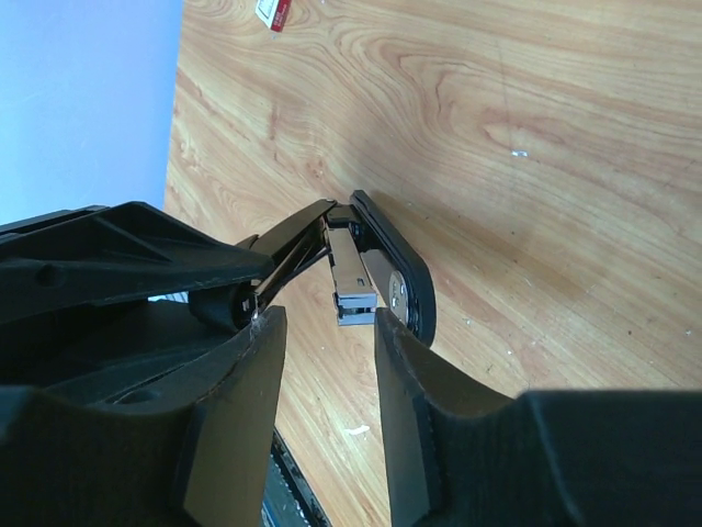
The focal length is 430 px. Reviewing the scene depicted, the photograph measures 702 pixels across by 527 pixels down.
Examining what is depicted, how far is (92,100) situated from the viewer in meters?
0.619

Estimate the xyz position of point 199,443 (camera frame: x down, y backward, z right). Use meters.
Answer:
(0.027, -0.062, -0.022)

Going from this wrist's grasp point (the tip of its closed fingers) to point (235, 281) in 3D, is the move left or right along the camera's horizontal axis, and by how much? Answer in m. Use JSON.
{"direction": "left", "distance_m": 0.040}

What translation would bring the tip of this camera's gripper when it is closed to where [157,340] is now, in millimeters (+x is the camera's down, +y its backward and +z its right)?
(15, -34, -76)

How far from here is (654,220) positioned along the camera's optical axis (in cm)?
17.4

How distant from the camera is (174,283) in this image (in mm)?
169

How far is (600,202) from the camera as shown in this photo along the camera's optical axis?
190 mm

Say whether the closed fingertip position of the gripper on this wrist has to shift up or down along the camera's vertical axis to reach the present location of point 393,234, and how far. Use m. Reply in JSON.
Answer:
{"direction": "up", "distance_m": 0.033}

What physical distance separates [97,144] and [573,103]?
0.681 m

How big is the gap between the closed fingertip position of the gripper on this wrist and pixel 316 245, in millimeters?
120

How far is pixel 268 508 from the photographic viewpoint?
1.575 feet

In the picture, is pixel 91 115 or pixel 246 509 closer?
pixel 246 509

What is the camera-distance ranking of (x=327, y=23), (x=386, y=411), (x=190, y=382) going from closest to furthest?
(x=190, y=382) → (x=386, y=411) → (x=327, y=23)

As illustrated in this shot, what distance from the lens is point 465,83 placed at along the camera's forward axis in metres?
0.241

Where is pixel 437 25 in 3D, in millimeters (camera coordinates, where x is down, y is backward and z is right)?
(-140, -253, 53)

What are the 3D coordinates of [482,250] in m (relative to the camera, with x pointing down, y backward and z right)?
(-0.005, -0.240, 0.076)

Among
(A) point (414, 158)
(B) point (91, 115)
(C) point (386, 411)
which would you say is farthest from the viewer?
(B) point (91, 115)

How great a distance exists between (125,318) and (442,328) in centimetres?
17.8

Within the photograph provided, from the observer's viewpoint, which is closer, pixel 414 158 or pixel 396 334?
pixel 396 334

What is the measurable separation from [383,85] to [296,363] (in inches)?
10.30

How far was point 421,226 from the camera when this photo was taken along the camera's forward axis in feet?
0.902

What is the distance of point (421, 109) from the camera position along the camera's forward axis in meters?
0.268

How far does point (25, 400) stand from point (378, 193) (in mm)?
281

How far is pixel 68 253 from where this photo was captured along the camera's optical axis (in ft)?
0.569

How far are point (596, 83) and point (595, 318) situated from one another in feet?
0.346

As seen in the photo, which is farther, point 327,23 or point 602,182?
point 327,23

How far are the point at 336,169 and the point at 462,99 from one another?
12.5cm
